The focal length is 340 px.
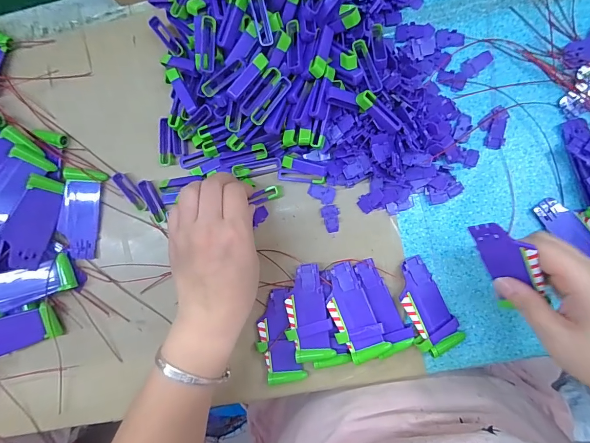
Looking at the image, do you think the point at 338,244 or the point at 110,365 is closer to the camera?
the point at 338,244

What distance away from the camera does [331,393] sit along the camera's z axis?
0.35 m

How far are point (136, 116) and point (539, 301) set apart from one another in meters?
0.40

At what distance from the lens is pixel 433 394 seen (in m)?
0.32

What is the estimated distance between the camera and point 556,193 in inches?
11.96

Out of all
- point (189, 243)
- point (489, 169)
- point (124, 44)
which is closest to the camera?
point (189, 243)

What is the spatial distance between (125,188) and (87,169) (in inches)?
1.79

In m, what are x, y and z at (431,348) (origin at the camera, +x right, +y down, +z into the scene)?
(0.126, 0.117, 0.307)

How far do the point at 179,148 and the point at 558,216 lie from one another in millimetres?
371

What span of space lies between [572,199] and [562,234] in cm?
3.4

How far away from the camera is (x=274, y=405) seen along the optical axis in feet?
1.53

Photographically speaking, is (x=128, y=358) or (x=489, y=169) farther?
(x=128, y=358)

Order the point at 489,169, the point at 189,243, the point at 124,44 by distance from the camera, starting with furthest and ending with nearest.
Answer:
the point at 124,44, the point at 489,169, the point at 189,243

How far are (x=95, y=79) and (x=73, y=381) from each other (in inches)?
12.51

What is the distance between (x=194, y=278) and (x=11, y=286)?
208 millimetres

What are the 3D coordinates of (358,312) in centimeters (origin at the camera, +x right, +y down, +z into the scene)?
(6.0, 8.5, 32.0)

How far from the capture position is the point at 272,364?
339 millimetres

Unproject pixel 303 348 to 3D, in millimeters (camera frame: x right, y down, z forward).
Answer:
(9, 121, 327)

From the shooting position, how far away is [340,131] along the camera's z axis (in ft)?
1.03

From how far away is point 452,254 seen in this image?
0.32 metres

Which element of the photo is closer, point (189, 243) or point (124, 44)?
point (189, 243)

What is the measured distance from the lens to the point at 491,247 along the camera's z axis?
0.25 metres

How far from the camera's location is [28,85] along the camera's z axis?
0.38 m
